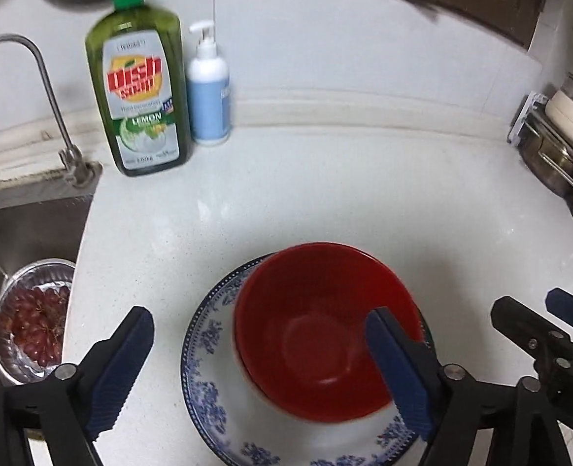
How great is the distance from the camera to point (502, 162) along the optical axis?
0.53 metres

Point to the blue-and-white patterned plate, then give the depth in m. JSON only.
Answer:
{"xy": [214, 392], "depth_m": 0.201}

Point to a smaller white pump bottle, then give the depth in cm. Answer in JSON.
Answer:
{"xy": [209, 91], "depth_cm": 34.7}

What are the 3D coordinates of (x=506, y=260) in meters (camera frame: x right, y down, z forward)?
(0.317, 0.040, 0.350)

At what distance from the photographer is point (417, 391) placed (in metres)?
0.07

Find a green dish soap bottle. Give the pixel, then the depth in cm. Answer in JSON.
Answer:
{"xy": [140, 91], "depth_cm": 27.7}

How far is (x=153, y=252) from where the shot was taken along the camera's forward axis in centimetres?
29.8

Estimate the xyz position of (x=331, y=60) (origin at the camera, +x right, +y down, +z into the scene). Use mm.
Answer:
(75, -269, 417)

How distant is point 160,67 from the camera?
0.879ft

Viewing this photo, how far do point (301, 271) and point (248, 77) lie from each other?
1.114ft

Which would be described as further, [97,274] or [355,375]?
[97,274]

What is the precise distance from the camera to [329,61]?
0.42 meters

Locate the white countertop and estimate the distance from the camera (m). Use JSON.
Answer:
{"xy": [362, 190], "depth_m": 0.398}

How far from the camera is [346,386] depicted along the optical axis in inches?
7.23

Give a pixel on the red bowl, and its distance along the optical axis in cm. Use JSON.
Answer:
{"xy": [325, 333], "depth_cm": 21.5}

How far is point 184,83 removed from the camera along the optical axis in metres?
0.31

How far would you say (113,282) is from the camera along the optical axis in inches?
10.58

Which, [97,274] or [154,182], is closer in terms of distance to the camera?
[97,274]

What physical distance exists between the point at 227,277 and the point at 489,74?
0.65 m

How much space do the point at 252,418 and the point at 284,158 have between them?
33.4 centimetres

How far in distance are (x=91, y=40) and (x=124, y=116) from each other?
0.10 metres

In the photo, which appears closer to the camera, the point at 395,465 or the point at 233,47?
the point at 395,465
